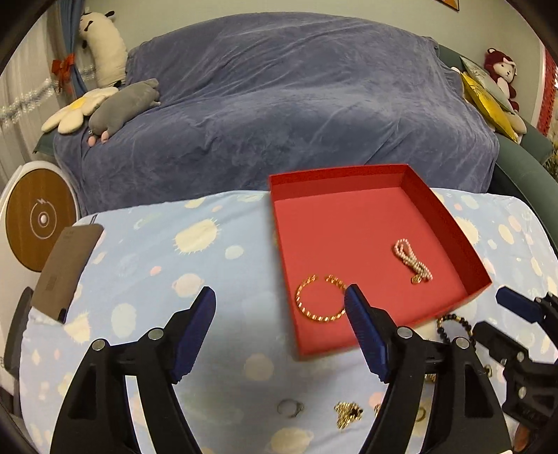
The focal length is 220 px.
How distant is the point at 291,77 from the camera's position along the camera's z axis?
0.855m

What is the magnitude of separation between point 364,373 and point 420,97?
46.76 inches

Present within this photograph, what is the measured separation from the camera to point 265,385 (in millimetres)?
167

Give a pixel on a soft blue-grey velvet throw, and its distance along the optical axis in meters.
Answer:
(297, 104), 0.686 meters

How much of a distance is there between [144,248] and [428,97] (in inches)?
51.21

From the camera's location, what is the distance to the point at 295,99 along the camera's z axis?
2.336ft

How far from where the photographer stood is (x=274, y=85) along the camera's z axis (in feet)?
2.794

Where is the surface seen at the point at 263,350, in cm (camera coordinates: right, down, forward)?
(-1.6, 12.3, 19.2)

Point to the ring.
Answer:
[289, 408]

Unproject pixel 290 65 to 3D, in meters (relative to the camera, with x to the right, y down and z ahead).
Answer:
(0.054, -0.776, 0.838)

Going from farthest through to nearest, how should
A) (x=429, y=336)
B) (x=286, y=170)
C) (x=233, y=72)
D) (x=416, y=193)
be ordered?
(x=233, y=72)
(x=286, y=170)
(x=416, y=193)
(x=429, y=336)

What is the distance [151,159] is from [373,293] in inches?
32.81

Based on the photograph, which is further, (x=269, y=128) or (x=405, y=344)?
(x=269, y=128)

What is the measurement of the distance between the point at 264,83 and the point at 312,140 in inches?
17.76

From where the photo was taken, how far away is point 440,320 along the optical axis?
0.615 feet

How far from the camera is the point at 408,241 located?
0.269 meters

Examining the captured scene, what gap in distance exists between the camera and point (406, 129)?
662 mm

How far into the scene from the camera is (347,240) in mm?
280

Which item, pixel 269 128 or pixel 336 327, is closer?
pixel 336 327
